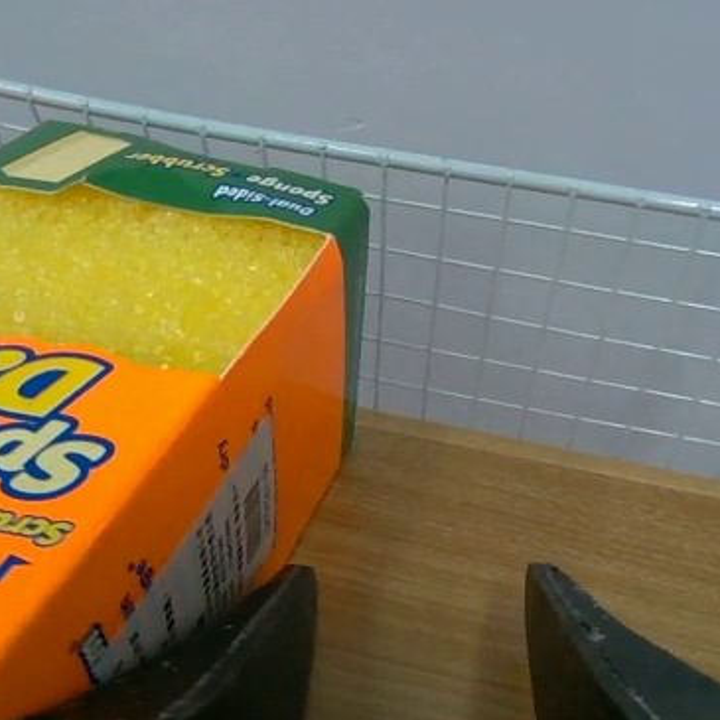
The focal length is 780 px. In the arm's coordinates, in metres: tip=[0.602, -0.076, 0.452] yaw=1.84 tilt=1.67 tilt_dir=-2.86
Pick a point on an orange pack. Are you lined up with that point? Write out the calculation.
Orange pack: at (42, 460)
Spot straight below the gripper: (408, 630)
Gap right in the picture ≈ -0.048 m
Gap up in the picture ≈ -0.027 m, ignoring height (the point only appears above the landing spot because of the viewpoint)
Picture right, in the arm's axes = (cos(yaw), sin(yaw)) = (cos(1.84), sin(1.84)) = (-0.266, 0.964)
Picture up, in the arm's axes = (-sin(yaw), cos(yaw)) = (-0.964, -0.266)
Move = gap right * picture right + gap up * picture up = -0.048 * (-0.266, 0.964) + (-0.027) * (-0.964, -0.266) = (0.039, -0.039) m
Goal = tip + move = (0.602, -0.076) + (0.039, -0.039) = (0.641, -0.115) m
Distance to move = sqrt(0.039^2 + (-0.039)^2) = 0.055 m
Lined up (within 0.02 m)? 0.055 >= 0.02, so no
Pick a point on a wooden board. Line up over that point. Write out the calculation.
Wooden board: at (614, 569)
Spot straight below the gripper: (408, 630)
Gap right in the picture ≈ 0.047 m
Gap up in the picture ≈ 0.019 m
Picture right, in the arm's axes = (cos(yaw), sin(yaw)) = (cos(1.84), sin(1.84)) = (-0.266, 0.964)
Picture up, in the arm's axes = (-sin(yaw), cos(yaw)) = (-0.964, -0.266)
Move = gap right * picture right + gap up * picture up = 0.047 * (-0.266, 0.964) + 0.019 * (-0.964, -0.266) = (-0.031, 0.040) m
Goal = tip + move = (0.602, -0.076) + (-0.031, 0.040) = (0.571, -0.036) m
Distance to move = sqrt((-0.031)^2 + 0.040^2) = 0.051 m
Lined up to begin with (within 0.02 m)? 0.051 >= 0.02, so no
